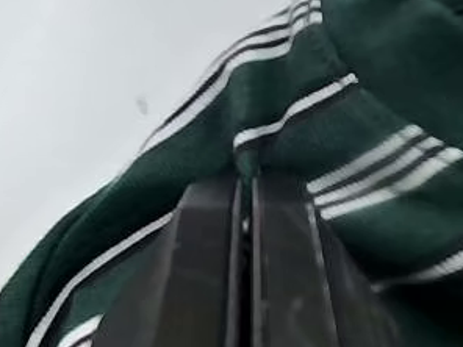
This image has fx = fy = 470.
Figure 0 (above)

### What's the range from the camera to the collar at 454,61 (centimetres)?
9.5 cm

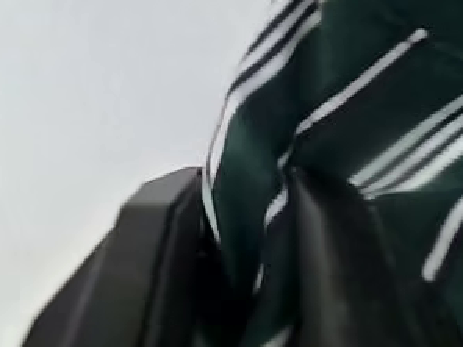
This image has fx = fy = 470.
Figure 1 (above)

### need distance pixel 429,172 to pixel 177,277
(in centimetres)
5.5 cm

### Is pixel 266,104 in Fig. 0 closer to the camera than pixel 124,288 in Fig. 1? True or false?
false

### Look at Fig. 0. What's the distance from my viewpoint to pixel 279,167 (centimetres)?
9.9 cm

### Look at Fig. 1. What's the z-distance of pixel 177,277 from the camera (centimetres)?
7.0 cm

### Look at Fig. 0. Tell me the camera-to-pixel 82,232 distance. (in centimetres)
10.6 cm

